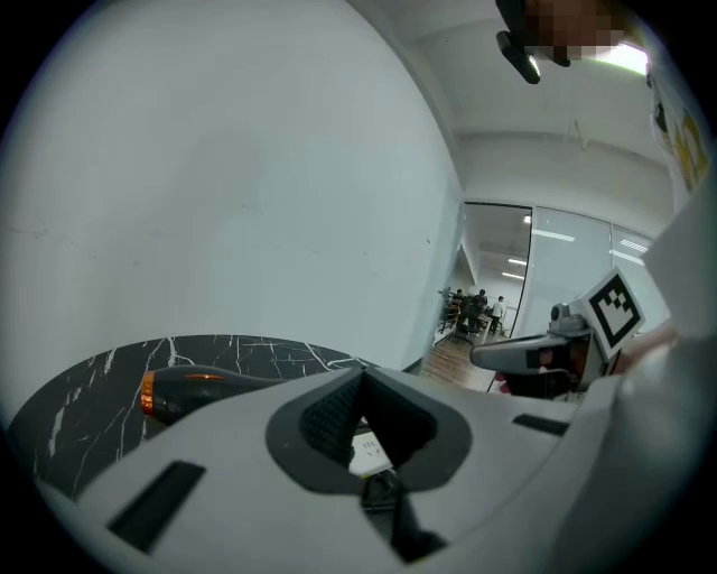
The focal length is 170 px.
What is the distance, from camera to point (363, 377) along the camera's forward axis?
0.322 ft

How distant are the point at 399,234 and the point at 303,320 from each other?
0.75 meters

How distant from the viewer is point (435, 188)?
50.51 inches

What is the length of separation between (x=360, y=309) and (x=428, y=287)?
97.6cm

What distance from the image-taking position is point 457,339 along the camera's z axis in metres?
3.55

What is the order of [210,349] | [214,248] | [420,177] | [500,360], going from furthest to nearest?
1. [420,177]
2. [214,248]
3. [210,349]
4. [500,360]

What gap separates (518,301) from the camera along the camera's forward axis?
310.0cm

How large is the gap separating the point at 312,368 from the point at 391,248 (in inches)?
31.03

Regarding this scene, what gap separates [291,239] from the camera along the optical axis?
1.714 feet

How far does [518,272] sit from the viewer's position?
306.5 cm

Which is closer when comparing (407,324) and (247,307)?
(247,307)

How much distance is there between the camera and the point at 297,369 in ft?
1.18

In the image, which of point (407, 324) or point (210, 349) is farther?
point (407, 324)

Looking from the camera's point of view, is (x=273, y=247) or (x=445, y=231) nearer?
(x=273, y=247)

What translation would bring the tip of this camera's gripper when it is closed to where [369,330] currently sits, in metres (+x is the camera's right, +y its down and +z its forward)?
(0.045, 0.204, 0.871)

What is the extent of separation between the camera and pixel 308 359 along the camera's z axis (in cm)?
41.7

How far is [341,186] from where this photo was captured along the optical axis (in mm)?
615

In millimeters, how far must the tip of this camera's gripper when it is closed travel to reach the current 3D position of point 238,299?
482

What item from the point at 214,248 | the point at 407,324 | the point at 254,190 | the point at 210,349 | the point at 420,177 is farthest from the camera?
the point at 407,324

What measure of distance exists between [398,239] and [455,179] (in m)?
1.50

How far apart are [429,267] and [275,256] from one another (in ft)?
4.43

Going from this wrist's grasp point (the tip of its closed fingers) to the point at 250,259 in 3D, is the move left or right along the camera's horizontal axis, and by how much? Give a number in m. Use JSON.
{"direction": "left", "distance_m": 0.326}

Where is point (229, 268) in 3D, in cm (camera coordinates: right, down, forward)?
(-36.1, -5.0, 39.6)

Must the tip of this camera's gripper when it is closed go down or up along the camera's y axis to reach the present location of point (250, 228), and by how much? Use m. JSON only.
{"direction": "up", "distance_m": 0.221}

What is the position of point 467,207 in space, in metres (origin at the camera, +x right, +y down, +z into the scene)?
(1.534, -1.128, 2.051)

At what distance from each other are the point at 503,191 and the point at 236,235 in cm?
267.6

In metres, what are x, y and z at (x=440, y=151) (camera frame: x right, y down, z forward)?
(0.761, -1.278, 1.258)
